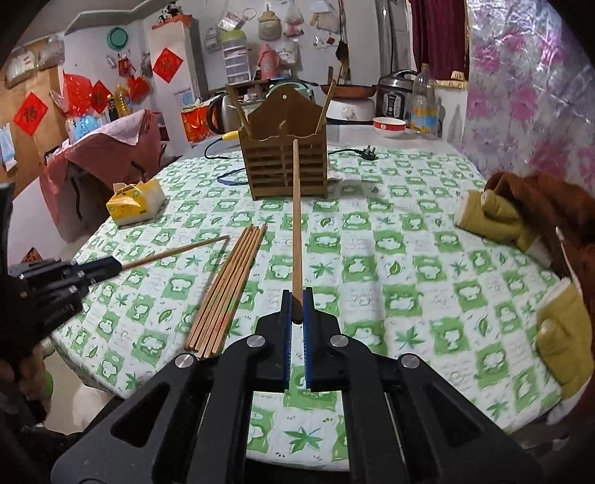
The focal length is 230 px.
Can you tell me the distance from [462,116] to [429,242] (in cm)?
73.7

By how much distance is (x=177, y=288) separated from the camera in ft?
0.892

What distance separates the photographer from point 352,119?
2.737ft

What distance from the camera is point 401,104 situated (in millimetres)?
756

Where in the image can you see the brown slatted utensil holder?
(288, 168)

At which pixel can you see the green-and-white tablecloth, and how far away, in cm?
[391,238], 30.4 cm

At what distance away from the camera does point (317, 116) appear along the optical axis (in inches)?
14.29

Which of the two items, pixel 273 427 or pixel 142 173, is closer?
pixel 273 427

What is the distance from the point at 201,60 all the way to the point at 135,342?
2.871m

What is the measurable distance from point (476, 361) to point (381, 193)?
320 millimetres

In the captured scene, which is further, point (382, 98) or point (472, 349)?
point (382, 98)

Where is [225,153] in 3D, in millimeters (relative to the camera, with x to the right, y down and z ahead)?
(-236, -275, 679)

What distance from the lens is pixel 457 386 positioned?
0.139 meters

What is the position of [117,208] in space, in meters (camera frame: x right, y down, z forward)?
(-0.392, -0.065, 0.381)

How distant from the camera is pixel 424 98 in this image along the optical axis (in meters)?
0.627

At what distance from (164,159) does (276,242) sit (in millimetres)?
2710

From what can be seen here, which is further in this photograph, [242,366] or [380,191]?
[380,191]

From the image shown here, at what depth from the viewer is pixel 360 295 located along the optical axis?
0.241 meters

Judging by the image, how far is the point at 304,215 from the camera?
14.51 inches
